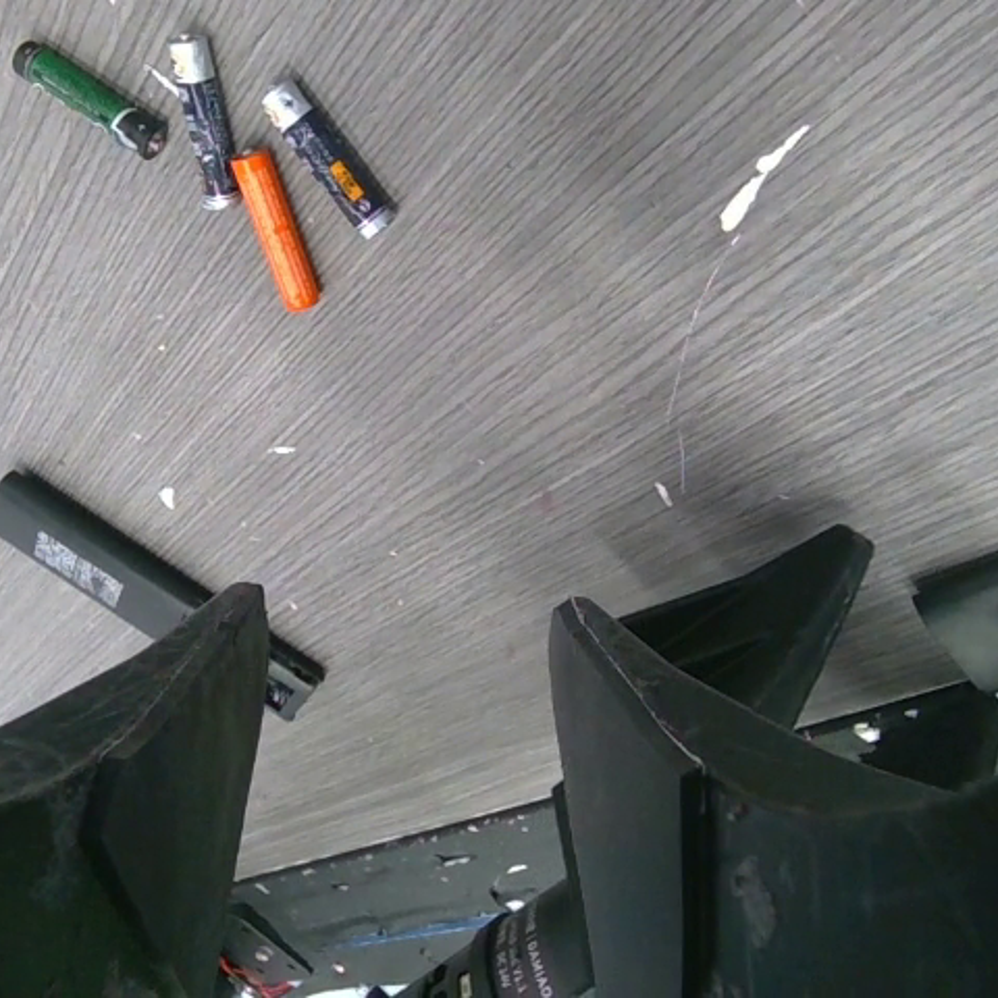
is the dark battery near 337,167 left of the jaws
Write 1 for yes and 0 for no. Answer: 1
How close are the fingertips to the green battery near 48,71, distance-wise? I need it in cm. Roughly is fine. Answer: That's about 18 centimetres.
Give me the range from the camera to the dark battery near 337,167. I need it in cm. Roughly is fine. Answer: Its depth is about 22 centimetres.
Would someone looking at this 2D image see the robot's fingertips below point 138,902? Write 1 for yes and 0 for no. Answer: 0.
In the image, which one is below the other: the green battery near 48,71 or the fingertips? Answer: The fingertips appear below the green battery near 48,71 in the image.
